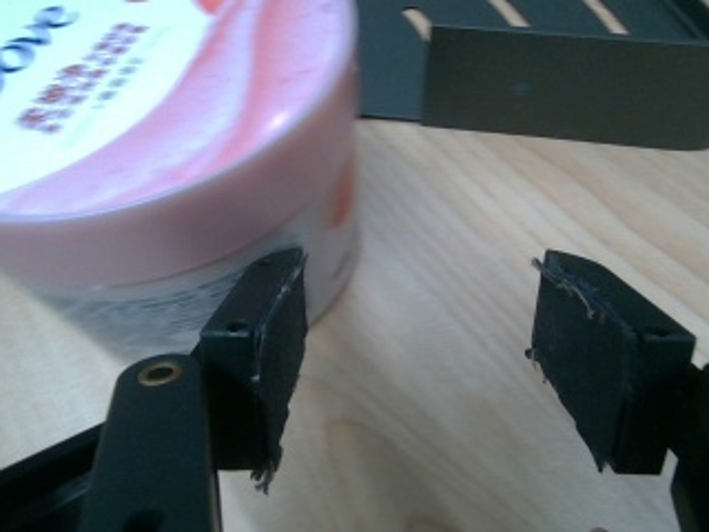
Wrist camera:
From the lens, the jar @ (127, 156) is about 80 millimeters away.
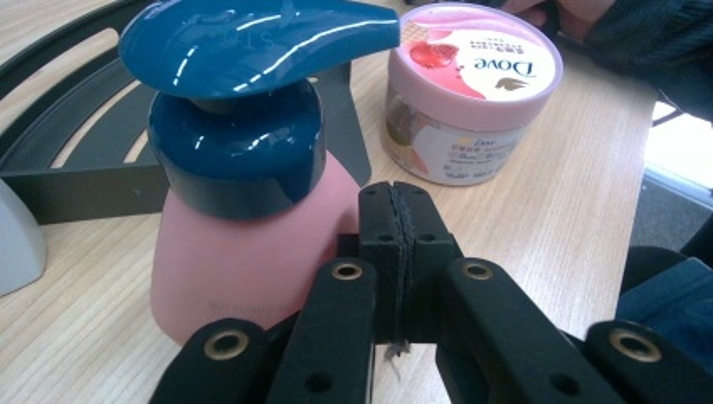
From the lens, the spot at (404, 318) is about 85 millimeters away.
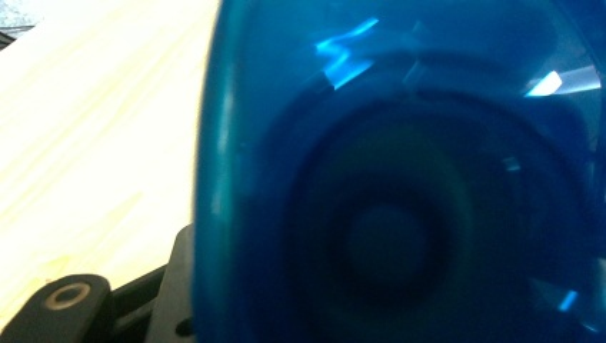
From the lens, the wooden table @ (86, 143) is about 254 millimeters away.
